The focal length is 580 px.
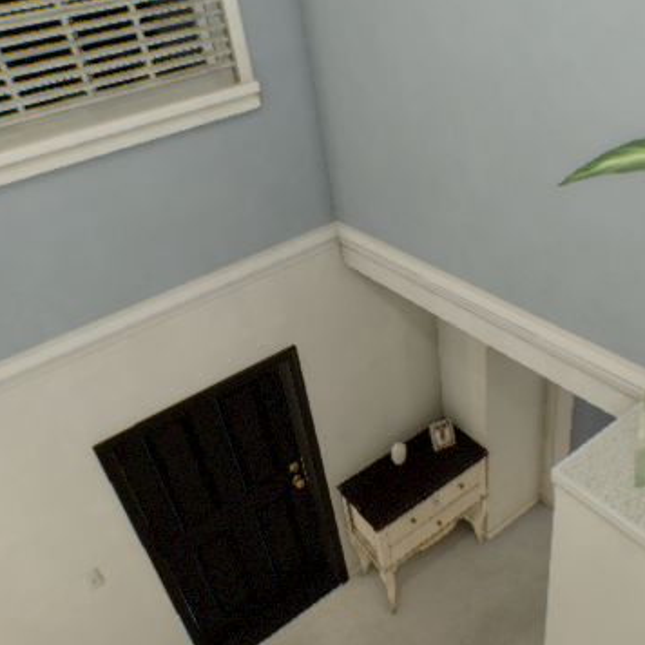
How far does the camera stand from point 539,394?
4005 mm

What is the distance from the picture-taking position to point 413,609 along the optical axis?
4100mm

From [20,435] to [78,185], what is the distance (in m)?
1.13

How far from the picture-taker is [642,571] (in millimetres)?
1484

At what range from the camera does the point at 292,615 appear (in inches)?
165

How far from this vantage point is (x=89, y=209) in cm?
233

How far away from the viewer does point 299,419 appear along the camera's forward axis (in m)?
3.47

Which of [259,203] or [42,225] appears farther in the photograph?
[259,203]

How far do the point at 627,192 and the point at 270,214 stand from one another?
1.65 metres

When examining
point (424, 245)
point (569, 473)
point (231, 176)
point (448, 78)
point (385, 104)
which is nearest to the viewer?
point (569, 473)

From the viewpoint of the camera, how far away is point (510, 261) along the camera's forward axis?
2.05 meters

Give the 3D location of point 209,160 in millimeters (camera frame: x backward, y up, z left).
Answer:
(-2512, 713, 494)

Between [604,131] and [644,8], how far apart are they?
31cm

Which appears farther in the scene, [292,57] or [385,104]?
[292,57]

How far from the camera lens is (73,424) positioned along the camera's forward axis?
268cm

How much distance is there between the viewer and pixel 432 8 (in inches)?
72.6

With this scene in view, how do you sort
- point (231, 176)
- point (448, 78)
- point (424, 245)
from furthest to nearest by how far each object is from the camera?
point (231, 176), point (424, 245), point (448, 78)

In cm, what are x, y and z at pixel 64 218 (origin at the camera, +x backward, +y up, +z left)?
(-229, 42, 102)

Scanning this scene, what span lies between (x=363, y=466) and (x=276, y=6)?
281 centimetres

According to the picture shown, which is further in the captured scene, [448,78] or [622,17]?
[448,78]

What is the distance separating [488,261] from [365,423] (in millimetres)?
1885

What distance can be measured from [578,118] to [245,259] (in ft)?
5.47

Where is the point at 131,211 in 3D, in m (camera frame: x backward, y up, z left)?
(-2.42, 0.47, 0.80)
